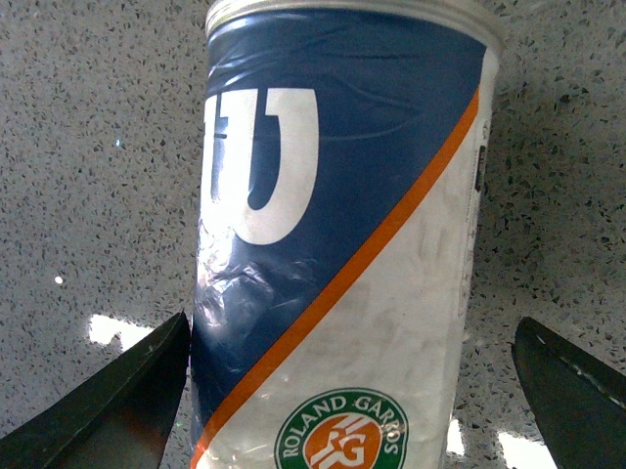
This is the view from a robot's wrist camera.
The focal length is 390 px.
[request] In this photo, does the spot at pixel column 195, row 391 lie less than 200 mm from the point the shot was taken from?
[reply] Yes.
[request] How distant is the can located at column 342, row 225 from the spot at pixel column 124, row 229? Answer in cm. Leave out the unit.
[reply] 13.7
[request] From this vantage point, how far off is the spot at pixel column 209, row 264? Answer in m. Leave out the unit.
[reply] 0.083
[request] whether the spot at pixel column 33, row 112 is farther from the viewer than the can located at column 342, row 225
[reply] Yes.
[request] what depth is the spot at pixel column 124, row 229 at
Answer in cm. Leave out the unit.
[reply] 17.6
